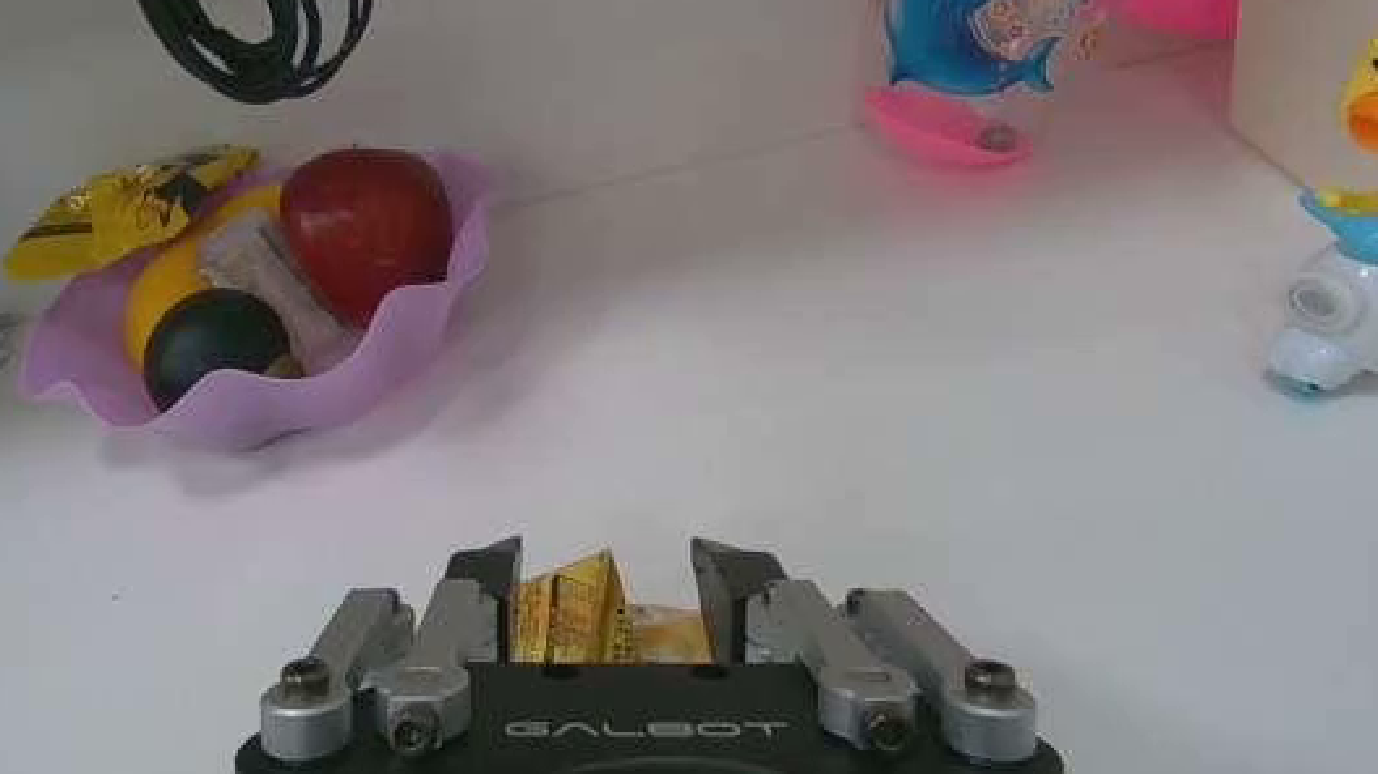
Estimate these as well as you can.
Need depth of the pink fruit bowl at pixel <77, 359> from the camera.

About 0.45m

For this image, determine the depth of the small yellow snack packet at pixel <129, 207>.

About 0.47m

